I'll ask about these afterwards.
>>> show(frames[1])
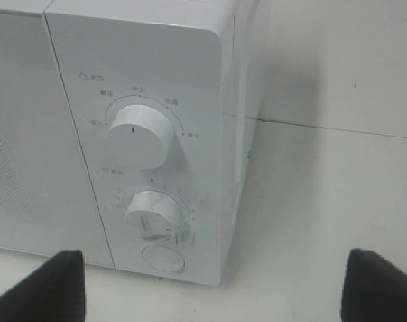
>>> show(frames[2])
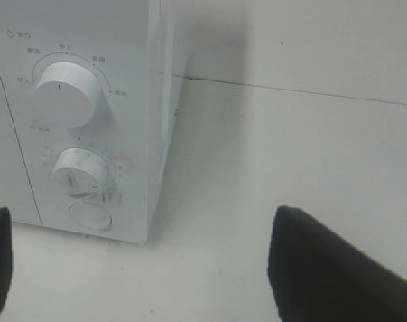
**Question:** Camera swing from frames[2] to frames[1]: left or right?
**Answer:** Left.

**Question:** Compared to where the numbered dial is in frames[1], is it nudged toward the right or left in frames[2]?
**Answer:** Left.

